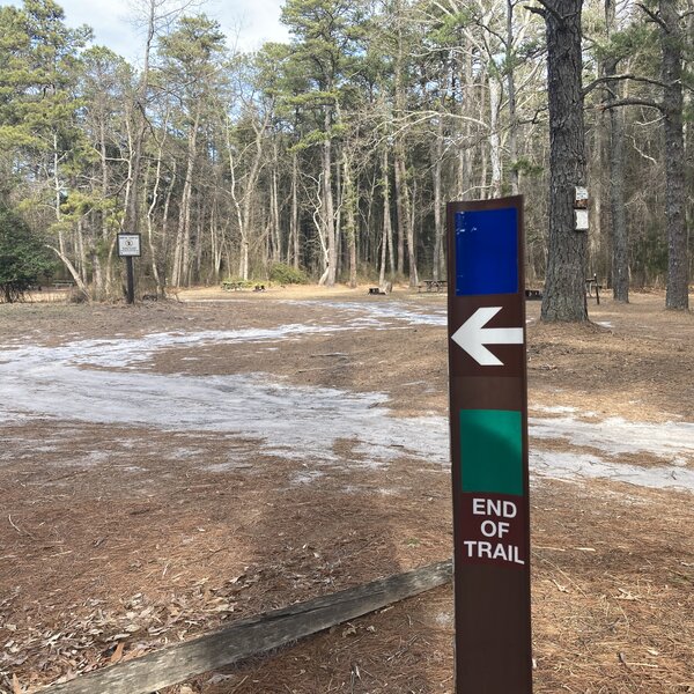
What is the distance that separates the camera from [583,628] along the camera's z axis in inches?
94.3

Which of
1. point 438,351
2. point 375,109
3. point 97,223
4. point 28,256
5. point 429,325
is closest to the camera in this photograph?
point 438,351

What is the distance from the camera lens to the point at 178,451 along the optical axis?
5.12 m

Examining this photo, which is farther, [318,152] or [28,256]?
[318,152]

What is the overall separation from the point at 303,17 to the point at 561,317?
32304 millimetres

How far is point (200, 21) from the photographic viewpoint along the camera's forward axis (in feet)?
116

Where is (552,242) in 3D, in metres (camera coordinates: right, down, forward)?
(3.20, -1.63, 9.58)

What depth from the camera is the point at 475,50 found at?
27328 mm

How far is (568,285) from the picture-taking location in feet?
31.5

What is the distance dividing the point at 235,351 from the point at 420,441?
6.95m

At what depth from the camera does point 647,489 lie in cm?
411

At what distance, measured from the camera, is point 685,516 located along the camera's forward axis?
11.8ft

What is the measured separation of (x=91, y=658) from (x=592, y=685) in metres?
1.81

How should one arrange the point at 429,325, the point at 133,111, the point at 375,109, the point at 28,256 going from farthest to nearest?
1. the point at 133,111
2. the point at 28,256
3. the point at 375,109
4. the point at 429,325

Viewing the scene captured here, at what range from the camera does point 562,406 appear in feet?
21.7

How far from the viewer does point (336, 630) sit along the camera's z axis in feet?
7.97

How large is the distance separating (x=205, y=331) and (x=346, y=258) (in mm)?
37381

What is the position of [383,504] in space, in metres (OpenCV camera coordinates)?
(0.22, 0.96, 3.74)

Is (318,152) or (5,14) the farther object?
(318,152)

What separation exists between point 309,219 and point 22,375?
4578 cm

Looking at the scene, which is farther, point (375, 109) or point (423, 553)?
point (375, 109)

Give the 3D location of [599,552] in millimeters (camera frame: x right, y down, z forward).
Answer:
(1252, 1017, 3045)

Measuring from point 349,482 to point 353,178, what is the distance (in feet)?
123
